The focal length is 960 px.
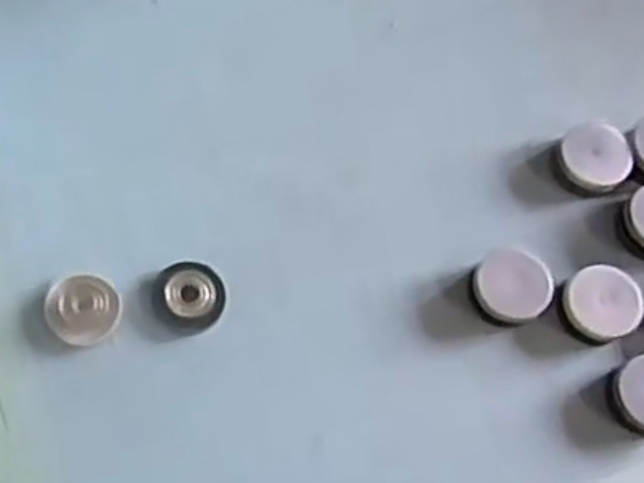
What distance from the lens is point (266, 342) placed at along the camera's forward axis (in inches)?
16.52

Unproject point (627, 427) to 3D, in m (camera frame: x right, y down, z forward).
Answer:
(0.130, 0.082, 0.436)

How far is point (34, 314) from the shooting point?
1.350 feet

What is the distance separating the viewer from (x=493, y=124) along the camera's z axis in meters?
0.495

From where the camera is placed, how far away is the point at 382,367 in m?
0.422

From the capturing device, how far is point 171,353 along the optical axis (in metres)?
0.414

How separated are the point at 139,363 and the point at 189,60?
0.155m

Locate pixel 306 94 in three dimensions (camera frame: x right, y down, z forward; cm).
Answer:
(-1.0, -7.1, 47.6)

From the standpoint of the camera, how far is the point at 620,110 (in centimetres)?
50.8

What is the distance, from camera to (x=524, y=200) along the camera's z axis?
1.572ft

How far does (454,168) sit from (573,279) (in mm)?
77

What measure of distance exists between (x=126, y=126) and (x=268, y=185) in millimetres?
74

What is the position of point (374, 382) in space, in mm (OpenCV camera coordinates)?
(21, 61, 419)

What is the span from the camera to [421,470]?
0.410 meters

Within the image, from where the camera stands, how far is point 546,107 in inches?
19.78
